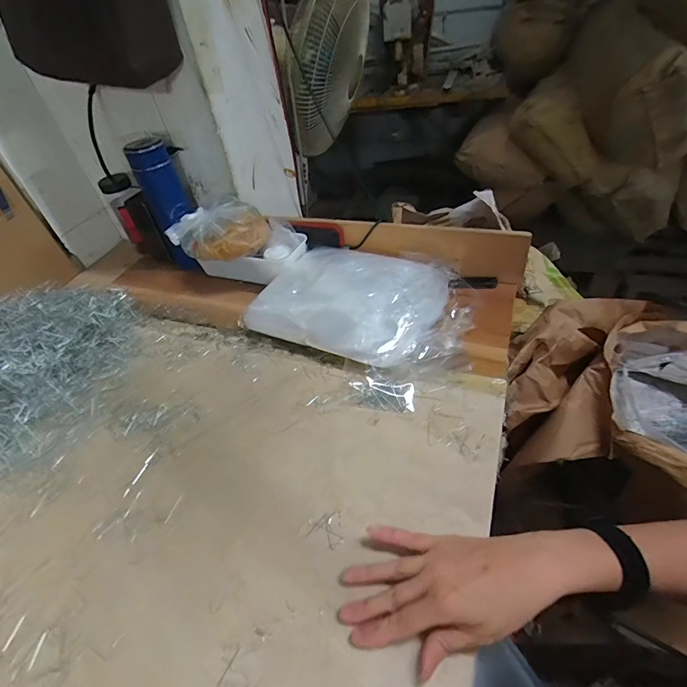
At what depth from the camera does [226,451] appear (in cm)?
46.8

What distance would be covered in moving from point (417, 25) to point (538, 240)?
3.539ft

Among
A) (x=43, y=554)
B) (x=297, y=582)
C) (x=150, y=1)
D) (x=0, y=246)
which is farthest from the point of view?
(x=0, y=246)

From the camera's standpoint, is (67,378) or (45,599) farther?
(67,378)

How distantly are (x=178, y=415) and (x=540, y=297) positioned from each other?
651 millimetres

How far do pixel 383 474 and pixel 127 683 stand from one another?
28.0 cm

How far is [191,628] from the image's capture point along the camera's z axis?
0.350 meters

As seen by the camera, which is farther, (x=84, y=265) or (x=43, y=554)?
(x=84, y=265)

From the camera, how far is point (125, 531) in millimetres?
416

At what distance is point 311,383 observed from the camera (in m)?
0.538

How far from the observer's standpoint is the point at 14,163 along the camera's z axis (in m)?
0.666

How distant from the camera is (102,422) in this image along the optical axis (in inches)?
20.42

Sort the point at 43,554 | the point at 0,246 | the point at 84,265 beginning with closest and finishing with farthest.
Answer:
the point at 43,554, the point at 0,246, the point at 84,265

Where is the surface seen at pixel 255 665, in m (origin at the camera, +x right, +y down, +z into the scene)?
(-0.071, 0.262, 0.326)

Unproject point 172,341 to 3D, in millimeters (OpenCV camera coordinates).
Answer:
(-268, -4, 630)

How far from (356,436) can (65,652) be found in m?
0.326

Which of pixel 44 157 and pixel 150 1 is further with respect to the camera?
pixel 44 157

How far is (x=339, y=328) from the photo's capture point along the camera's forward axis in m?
0.541

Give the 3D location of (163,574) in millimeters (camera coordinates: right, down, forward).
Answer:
(-171, 220, 383)

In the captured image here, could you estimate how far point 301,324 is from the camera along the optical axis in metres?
0.566

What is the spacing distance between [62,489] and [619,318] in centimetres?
78.9

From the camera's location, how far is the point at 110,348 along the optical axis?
0.610 meters

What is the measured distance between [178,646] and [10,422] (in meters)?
0.350
